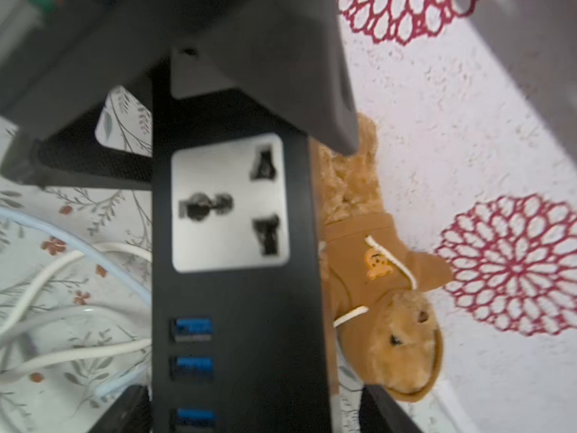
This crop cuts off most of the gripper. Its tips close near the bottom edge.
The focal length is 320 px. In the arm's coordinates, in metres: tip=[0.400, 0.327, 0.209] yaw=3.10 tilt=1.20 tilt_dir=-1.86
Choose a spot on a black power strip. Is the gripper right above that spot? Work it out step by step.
Black power strip: pixel (236, 289)
Going straight down, the gripper lands at: (256, 405)
Offset right in the image ≈ -0.018 m
Offset up in the image ≈ 0.022 m
Image right, in the arm's axes = (cos(yaw), sin(yaw)) = (cos(3.10), sin(3.10)) = (-0.999, 0.042)
Image up, in the arm's axes = (-sin(yaw), cos(yaw)) = (-0.042, -0.999)
Move = offset right × image right + offset up × image up = -0.018 × (-0.999, 0.042) + 0.022 × (-0.042, -0.999) = (0.017, -0.023) m
Goal = tip + move = (0.400, 0.327) + (0.017, -0.023) = (0.417, 0.304) m
Length of the move = √(0.017² + (-0.023)²) = 0.029 m
Lined up (within 0.02 m)? 0.029 ≥ 0.02, so no
